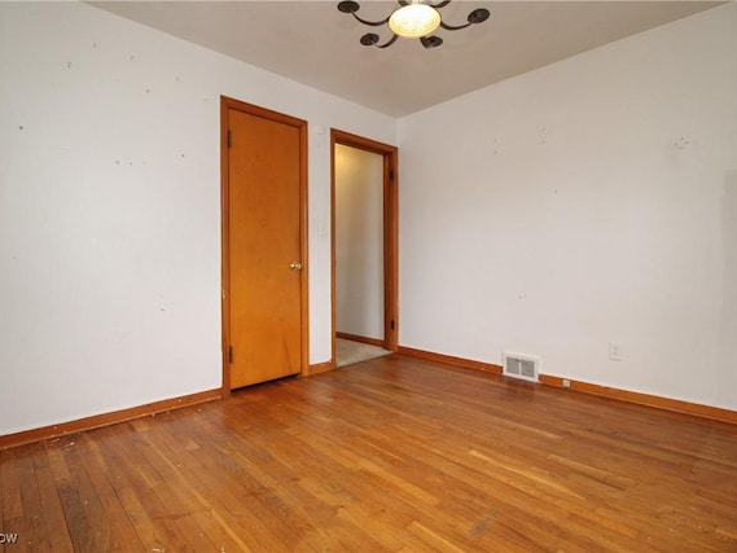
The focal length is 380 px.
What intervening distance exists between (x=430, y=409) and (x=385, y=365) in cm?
112

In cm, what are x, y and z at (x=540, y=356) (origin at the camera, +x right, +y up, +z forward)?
(140, -65, 312)

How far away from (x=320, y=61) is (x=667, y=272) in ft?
9.28

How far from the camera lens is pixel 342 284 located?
16.2 feet

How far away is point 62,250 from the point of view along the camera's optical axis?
2.11m

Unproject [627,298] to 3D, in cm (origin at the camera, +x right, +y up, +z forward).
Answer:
(180, -15, 269)

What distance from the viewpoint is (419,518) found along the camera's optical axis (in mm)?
1456

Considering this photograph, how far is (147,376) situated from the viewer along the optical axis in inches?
95.7

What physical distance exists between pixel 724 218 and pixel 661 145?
1.94 ft

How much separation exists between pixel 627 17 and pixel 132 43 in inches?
122

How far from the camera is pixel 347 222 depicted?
483 cm

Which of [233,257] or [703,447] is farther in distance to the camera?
[233,257]

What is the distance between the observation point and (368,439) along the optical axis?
6.90 ft

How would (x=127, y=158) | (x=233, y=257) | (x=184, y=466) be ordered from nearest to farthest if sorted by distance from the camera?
(x=184, y=466) < (x=127, y=158) < (x=233, y=257)

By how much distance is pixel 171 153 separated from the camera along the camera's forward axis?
251 centimetres

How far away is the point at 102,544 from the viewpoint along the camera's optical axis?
1302 millimetres

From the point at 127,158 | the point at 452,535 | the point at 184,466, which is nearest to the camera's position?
the point at 452,535

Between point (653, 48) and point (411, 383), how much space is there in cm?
288

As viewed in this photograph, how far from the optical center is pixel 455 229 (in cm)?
367

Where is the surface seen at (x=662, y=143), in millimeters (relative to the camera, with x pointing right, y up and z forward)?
(1924, 874, 2533)

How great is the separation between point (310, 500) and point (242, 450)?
60cm

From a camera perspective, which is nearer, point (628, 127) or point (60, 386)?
point (60, 386)

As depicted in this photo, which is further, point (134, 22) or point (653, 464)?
point (134, 22)
